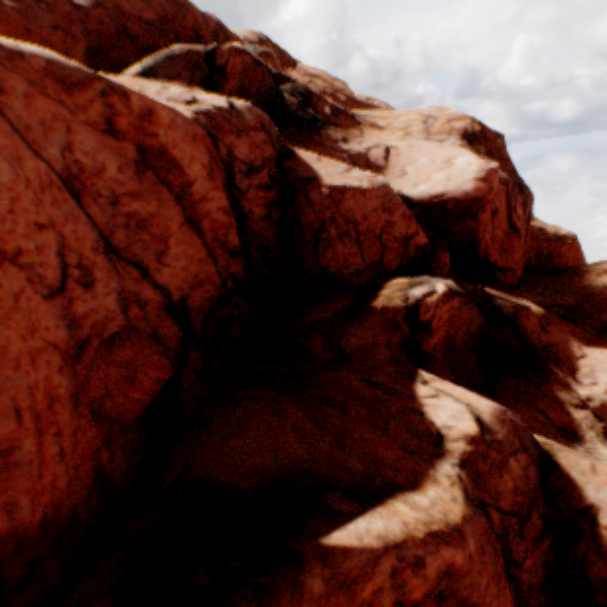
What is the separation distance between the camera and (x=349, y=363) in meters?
20.2

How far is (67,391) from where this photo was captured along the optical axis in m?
14.7

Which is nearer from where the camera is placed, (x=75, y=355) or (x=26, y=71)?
(x=75, y=355)

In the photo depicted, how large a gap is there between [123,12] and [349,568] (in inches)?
1175

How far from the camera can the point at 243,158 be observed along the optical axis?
24863 mm

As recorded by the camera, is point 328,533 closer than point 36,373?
Yes

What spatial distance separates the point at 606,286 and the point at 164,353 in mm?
20760

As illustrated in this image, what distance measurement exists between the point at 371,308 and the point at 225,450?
325 inches

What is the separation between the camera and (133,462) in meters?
16.2

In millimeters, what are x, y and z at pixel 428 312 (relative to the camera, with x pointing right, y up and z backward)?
(4239, -410, -21103)

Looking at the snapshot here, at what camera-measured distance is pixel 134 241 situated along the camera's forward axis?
64.6ft

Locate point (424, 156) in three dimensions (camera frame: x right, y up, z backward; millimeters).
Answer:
(5819, 6649, -30952)

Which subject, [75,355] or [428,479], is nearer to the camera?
[428,479]

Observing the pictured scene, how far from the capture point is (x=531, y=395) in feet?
69.8

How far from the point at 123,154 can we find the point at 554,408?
16.1 meters

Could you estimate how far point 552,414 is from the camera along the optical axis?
20529 millimetres

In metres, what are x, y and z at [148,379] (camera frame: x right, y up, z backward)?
(-4.13, -2.15, -17.15)

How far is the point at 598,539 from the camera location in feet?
53.0

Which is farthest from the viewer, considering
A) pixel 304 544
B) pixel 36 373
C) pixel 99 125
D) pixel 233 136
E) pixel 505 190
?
pixel 505 190

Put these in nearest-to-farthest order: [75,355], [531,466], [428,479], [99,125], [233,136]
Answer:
[428,479] → [75,355] → [531,466] → [99,125] → [233,136]

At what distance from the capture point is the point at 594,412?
68.9 feet

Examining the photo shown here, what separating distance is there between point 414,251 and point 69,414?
15.4 metres

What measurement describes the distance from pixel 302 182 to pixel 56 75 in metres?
9.41
